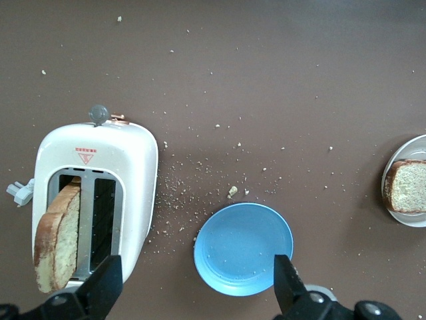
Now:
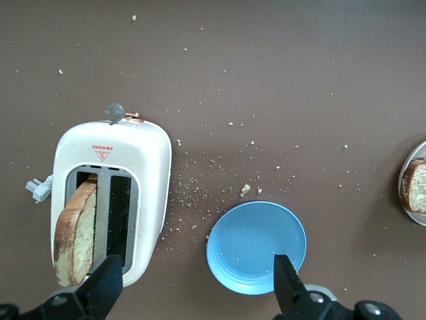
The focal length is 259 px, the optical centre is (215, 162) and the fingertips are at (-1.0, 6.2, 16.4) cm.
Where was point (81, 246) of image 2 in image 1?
[63, 251]
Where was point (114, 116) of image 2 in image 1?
[98, 118]
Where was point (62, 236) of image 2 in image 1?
[43, 240]
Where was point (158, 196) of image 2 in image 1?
[144, 198]
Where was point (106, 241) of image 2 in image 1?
[91, 245]
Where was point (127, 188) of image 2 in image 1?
[112, 191]
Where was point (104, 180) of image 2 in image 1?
[88, 183]
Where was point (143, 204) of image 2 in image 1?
[128, 207]
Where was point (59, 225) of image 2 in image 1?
[40, 229]
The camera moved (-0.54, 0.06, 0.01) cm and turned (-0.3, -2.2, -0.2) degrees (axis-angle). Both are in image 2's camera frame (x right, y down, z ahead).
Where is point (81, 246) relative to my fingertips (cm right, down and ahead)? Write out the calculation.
Match in image 1: (63, 251)
Lens distortion: small
Without the rotation = (63, 251) rotated by (0.3, 2.2, 0.2) degrees = (76, 247)
Parallax in x = 76 - 81 = -5 px, too small to triangulate
Estimated depth ≈ 29.3 cm
Right of the camera ≈ -15.3 cm
Down from the camera ≈ 9.6 cm
Offset = (right, down, depth) - fingertips = (-15.3, 9.6, 29.3) - (-1.0, 6.2, 16.4) = (-14.3, 3.4, 12.9) cm
Is that point where the fingertips would close? no
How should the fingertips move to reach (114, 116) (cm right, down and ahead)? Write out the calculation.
Match in image 1: (98, 118)
Lens distortion: small
Without the rotation = (98, 118) rotated by (0.3, 2.2, 0.2) degrees = (110, 117)
Parallax in x = 110 - 114 = -4 px, too small to triangulate
Estimated depth ≈ 32.2 cm
Right of the camera = (x - centre x) × depth / focal length = (114 - 215) × 32.2 / 259 = -12.6 cm
Down from the camera = (y - centre y) × depth / focal length = (116 - 162) × 32.2 / 259 = -5.7 cm
Offset = (right, down, depth) - fingertips = (-12.6, -5.7, 32.2) - (-1.0, 6.2, 16.4) = (-11.6, -11.9, 15.8) cm
Is that point where the fingertips would close? no
